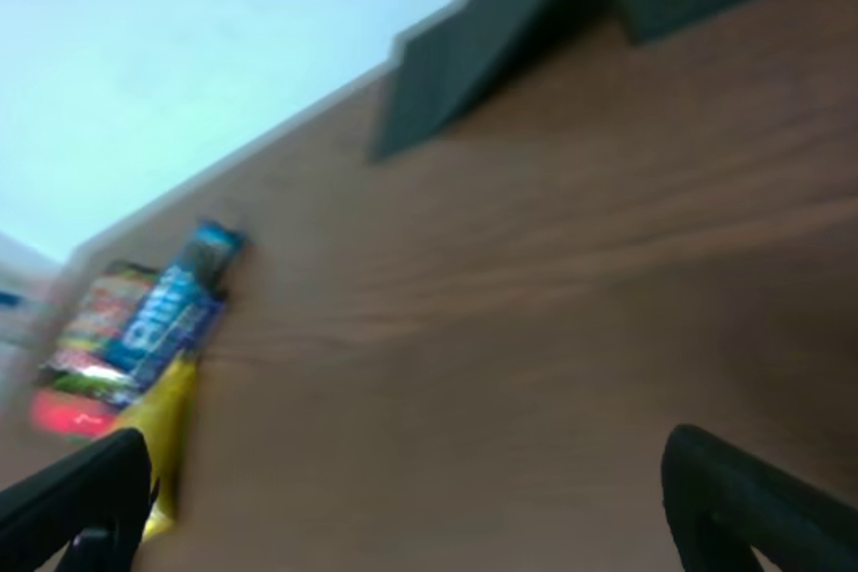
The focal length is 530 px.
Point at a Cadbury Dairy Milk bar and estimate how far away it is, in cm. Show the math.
Pixel: (187, 283)
Edge pixels: (120, 368), (228, 230)
Size in pixels = √((228 - 120)² + (368 - 230)²) = 175 px
True size ≈ 16.5 cm
Distance = focal length × true size / size in pixels = 530 × 16.5 / 175 = 50.0 cm
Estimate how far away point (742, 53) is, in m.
0.294
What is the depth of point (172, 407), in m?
0.447
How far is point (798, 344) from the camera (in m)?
0.206
